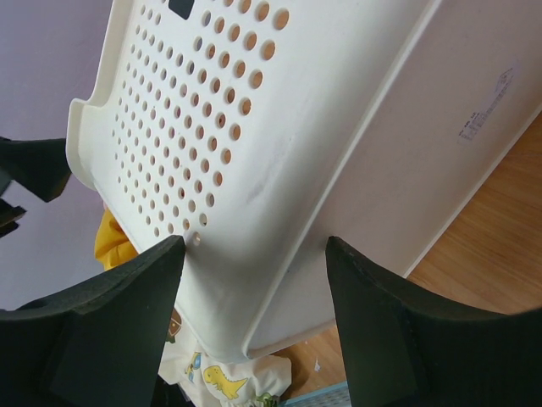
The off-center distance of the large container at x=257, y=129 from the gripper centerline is 0.2 centimetres right.
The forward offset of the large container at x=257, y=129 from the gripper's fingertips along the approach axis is 1.4 centimetres.
